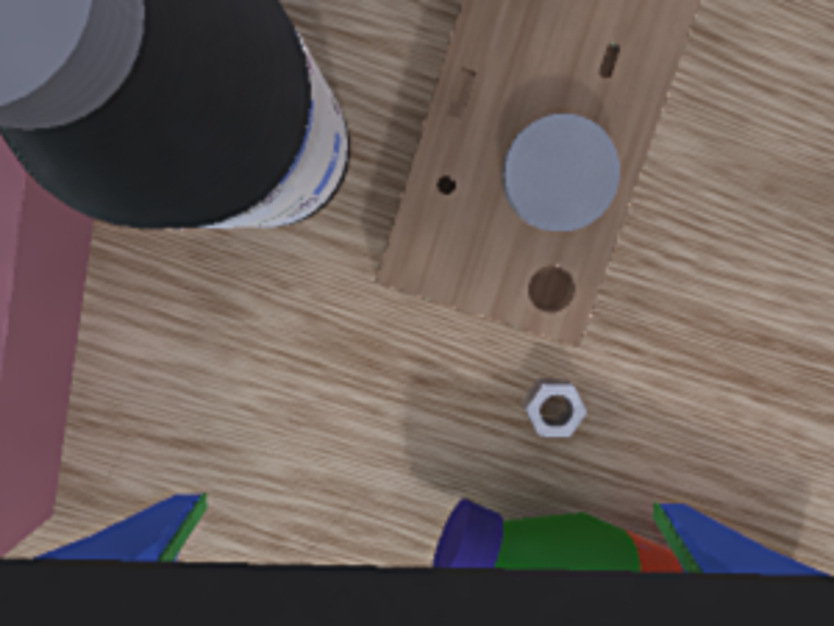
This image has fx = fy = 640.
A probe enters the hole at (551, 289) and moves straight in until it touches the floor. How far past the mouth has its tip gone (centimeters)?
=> 1 cm.
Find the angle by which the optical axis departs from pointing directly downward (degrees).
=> 8 degrees.
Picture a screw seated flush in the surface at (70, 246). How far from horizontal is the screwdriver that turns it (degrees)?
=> 0 degrees.
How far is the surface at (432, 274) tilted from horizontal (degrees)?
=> 0 degrees.
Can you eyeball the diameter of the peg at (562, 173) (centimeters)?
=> 4 cm.
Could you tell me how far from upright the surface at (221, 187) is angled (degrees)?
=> 24 degrees.
